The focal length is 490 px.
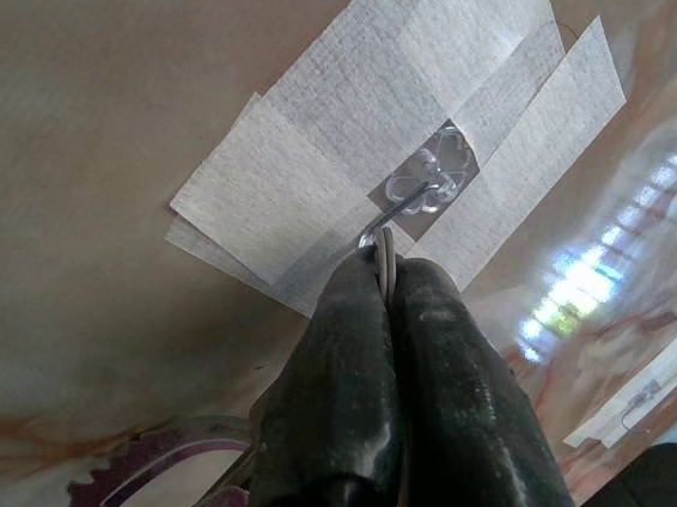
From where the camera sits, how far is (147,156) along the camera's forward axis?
0.286 feet

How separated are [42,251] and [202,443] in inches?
3.05

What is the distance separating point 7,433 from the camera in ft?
0.36

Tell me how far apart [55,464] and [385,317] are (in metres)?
0.10

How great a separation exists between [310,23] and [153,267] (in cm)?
5.8

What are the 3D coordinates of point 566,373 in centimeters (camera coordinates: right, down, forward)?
(12.8, 6.7, 27.1)

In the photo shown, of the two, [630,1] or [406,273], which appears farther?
[630,1]

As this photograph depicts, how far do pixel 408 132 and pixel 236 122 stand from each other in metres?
0.04

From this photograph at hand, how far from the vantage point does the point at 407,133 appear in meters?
0.11

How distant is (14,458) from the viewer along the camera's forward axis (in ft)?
0.38

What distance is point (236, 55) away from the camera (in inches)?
3.34

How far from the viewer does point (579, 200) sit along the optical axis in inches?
6.59

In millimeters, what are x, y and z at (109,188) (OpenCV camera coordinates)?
(-42, -12, 87)

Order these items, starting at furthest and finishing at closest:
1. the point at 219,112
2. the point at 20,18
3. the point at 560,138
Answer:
1. the point at 560,138
2. the point at 219,112
3. the point at 20,18

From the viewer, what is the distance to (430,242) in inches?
5.42

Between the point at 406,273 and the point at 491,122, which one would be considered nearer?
the point at 406,273

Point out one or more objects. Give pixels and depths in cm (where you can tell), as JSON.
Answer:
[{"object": "hook", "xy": [400, 206], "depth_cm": 12.4}, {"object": "key ring", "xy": [384, 255]}]

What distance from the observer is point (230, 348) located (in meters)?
0.12
